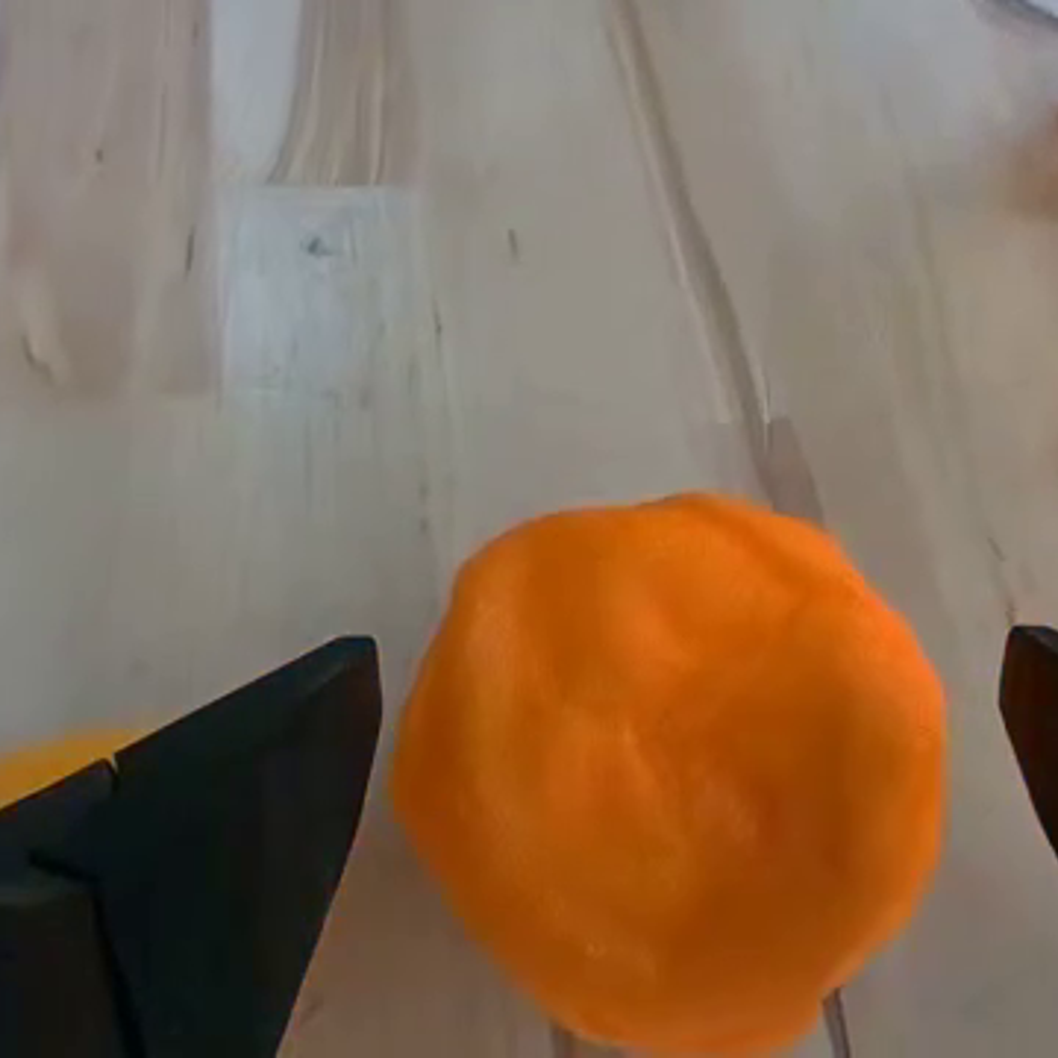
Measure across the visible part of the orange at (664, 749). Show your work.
Real size ≈ 6.6 cm
Edges: (473, 558), (868, 953)
Size in the image = √((868 − 473)² + (953 − 558)²) = 559 px
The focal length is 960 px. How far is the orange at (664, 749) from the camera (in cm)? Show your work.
Distance = focal length × real size / size in the image = 960 × 6.6 / 559 = 11.3 cm
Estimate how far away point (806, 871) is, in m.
0.108
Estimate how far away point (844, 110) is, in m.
0.236
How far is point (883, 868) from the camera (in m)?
0.108
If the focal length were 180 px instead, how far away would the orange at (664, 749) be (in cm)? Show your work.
Distance = focal length × real size / size in the image = 180 × 6.6 / 559 = 2.1 cm
